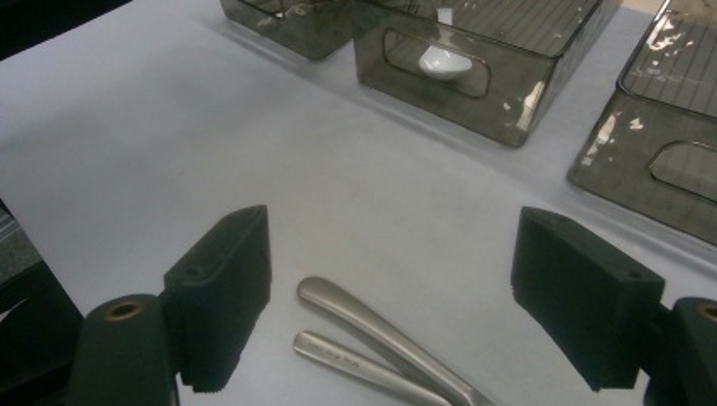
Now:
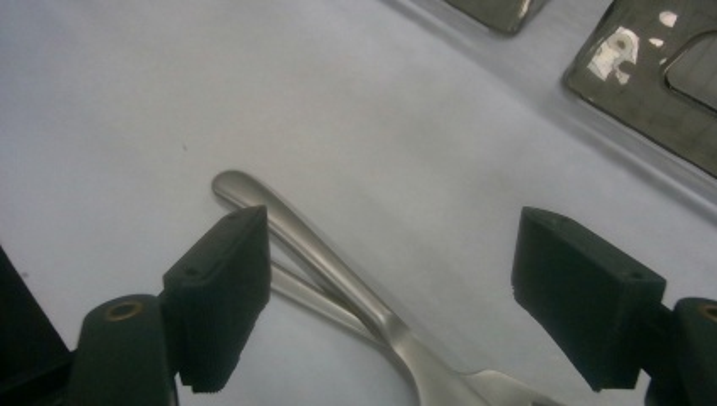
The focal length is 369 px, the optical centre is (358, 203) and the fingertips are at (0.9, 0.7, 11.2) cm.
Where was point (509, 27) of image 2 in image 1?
[516, 141]
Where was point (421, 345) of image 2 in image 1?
out of view
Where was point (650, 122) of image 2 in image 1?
[648, 205]
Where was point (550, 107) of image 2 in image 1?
[563, 200]
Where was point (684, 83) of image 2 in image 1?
[665, 174]
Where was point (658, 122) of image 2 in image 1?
[654, 205]
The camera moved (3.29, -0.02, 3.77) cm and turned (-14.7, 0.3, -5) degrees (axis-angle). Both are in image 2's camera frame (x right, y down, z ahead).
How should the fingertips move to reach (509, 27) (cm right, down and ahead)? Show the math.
In image 1: (516, 141)
Lens distortion: small
With the camera's turn undone = (516, 141) rotated by (14.7, -0.3, 5) degrees = (535, 53)
Shift in x = 535 − 509 = 26 px
Pixels from centre = 535 − 358 = 177 px
Depth = (focal length × move right − pixels from centre × move ahead) / shift = (369 × 3.29 − 177 × 3.77) / 26 = (1214.01 − 667.29) / 26 = 546.72 / 26 = 21.0 cm
Right of the camera ≈ 8.7 cm
Down from the camera ≈ -10.0 cm
From the fingertips = (right, down, depth) − fingertips = (8.7, -10.0, 21.0) − (0.9, 0.7, 11.2) = (7.8, -10.7, 9.8) cm
Between the fingers? no
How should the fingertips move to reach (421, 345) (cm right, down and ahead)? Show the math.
In image 1: out of view, so can't triangulate
Depth ≈ 14.9 cm
Right of the camera = (x − centre x) × depth / focal length = (421 − 358) × 14.9 / 369 = 2.5 cm
Down from the camera = (y − centre y) × depth / focal length = (345 − 203) × 14.9 / 369 = 5.7 cm
From the fingertips = (right, down, depth) − fingertips = (2.5, 5.7, 14.9) − (0.9, 0.7, 11.2) = (1.6, 5.0, 3.7) cm
Between the fingers? no
